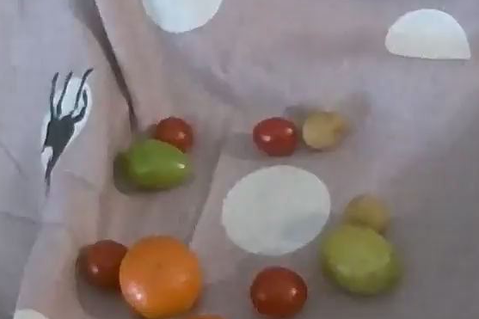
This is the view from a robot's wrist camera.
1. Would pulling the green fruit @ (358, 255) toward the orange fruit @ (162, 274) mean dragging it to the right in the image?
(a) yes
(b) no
(b)
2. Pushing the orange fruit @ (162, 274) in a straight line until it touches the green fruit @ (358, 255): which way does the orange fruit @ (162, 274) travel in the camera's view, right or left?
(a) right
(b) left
(a)
